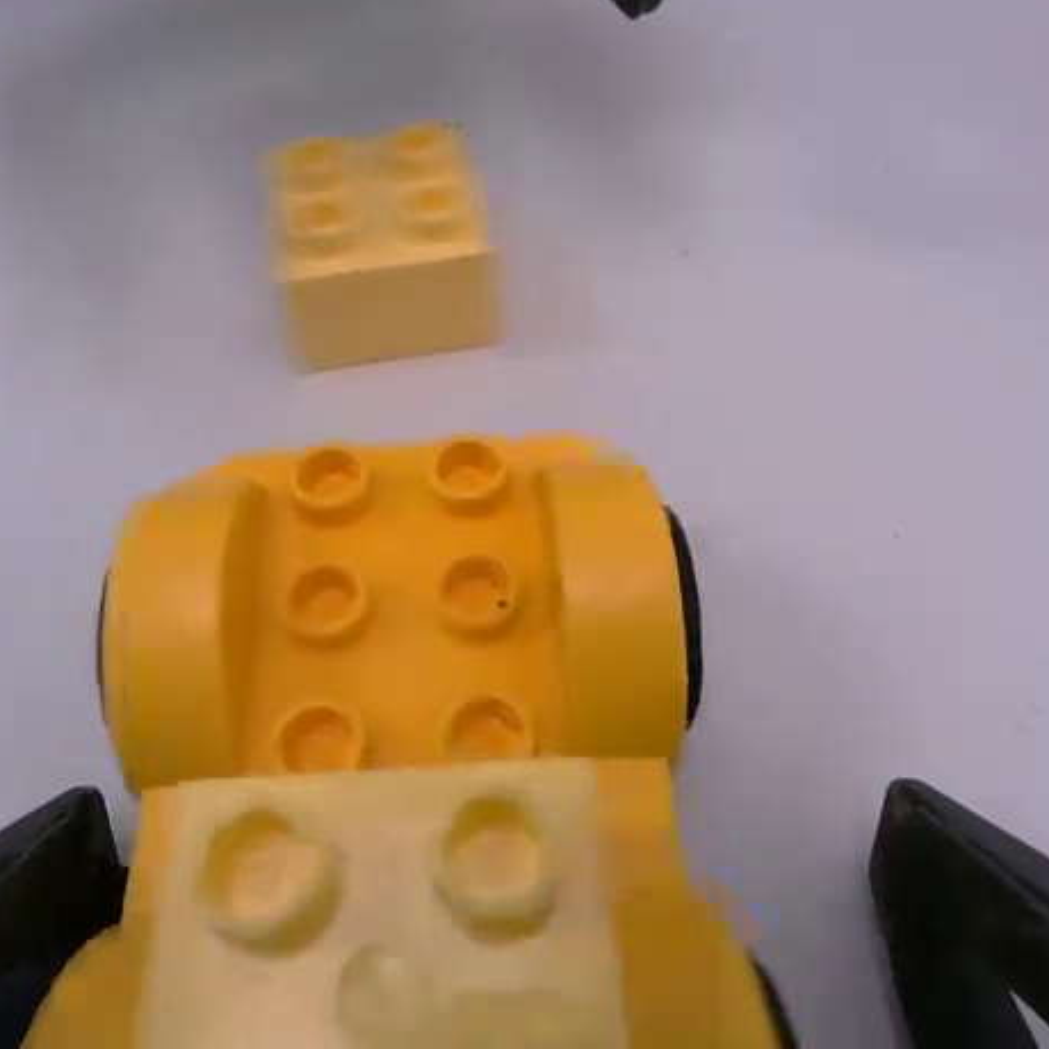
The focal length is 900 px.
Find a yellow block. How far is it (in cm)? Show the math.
Position in the image: (459, 598)
Edge pixels: (104, 624), (678, 590)
Span in pixels = √((678 − 104)² + (624 − 590)²) = 575 px
Physical span ≈ 5.5 cm
Distance from the camera = focal length × physical span / span in pixels = 900 × 5.5 / 575 = 8.6 cm
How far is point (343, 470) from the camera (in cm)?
10.7
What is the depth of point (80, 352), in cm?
14.8
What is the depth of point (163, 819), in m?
0.078
